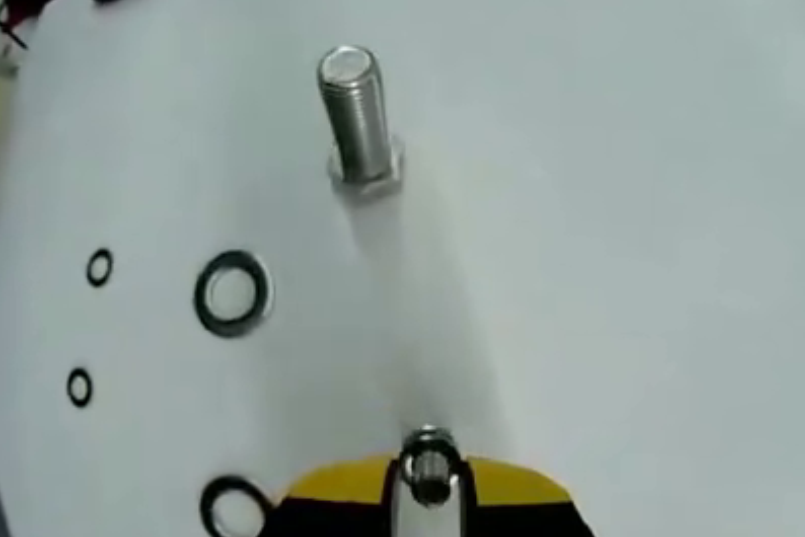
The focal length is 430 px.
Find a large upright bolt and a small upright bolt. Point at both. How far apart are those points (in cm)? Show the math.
Large upright bolt: pixel (357, 120), depth: about 12.7 cm
Small upright bolt: pixel (430, 471), depth: about 11.4 cm
Gap in the image plane: about 10.6 cm
Depth gap = 12.7 - 11.4 = 1.3 cm
Straight-line distance = sqrt(gap in the image plane^2 + depth gap^2) = sqrt(10.6^2 + 1.3^2) = 10.7 cm
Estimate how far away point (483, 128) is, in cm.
18.0
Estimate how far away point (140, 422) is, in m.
0.148
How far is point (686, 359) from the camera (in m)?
0.151
